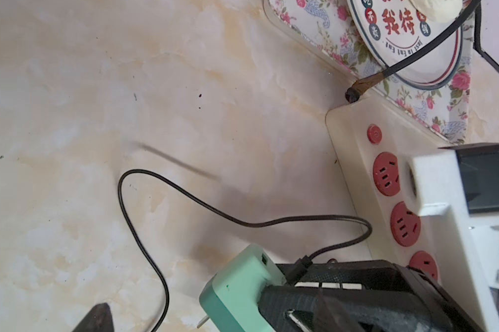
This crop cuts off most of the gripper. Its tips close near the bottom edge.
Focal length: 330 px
- Left or right of the claw is the green charger plug at pixel (228,299)?
- right
- What advance is still needed to bring the fingertips level with the green charger plug at pixel (228,299)?
- 68 millimetres
